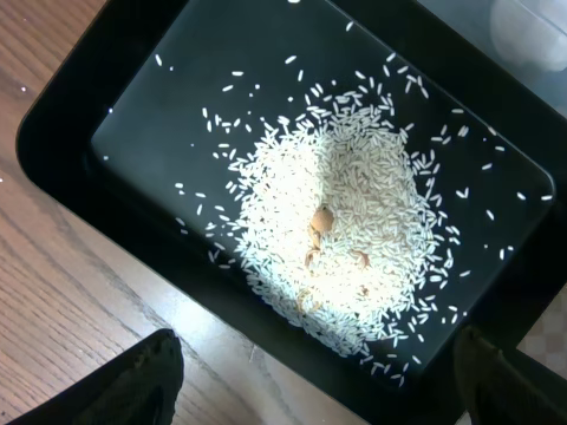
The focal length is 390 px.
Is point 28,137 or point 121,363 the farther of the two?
point 28,137

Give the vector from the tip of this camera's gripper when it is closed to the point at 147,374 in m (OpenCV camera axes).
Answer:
(-0.035, 0.000, -0.014)

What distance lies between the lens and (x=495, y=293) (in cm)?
22.2

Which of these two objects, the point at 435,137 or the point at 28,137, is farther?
the point at 435,137

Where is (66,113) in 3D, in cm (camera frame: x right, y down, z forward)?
(-11.6, -5.3, 21.6)

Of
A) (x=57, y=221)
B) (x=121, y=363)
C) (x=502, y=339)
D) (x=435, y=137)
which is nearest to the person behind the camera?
(x=121, y=363)

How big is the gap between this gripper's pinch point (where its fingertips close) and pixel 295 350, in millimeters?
132

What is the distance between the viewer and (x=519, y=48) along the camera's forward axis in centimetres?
19.7

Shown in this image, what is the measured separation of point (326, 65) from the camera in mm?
225

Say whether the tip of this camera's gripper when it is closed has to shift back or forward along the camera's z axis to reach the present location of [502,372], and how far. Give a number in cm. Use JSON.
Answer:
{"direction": "back", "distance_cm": 2.4}

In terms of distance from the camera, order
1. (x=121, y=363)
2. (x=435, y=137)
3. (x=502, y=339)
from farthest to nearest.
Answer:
(x=435, y=137) > (x=502, y=339) > (x=121, y=363)

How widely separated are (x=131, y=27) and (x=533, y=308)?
0.264 m

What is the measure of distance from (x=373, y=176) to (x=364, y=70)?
6.3 cm

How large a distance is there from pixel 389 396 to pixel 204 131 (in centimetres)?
19.6

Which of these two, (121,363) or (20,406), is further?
(20,406)

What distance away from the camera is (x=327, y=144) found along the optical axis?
226 millimetres

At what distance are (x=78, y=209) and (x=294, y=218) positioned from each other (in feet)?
0.372

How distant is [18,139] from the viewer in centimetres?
19.7

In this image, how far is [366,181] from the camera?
0.736ft

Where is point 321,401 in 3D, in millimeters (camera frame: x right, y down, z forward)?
(25, 120, 240)

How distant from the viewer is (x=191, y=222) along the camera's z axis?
23.6 cm

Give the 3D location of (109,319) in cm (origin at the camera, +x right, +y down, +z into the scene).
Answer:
(-10.7, 6.6, 24.6)

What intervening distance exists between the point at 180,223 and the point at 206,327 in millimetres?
66

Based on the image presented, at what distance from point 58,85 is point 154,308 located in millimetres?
135

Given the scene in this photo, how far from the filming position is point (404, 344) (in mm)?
232

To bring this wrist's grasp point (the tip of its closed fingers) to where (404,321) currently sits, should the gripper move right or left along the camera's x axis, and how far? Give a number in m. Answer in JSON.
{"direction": "right", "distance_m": 0.068}

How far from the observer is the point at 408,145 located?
22.4 centimetres
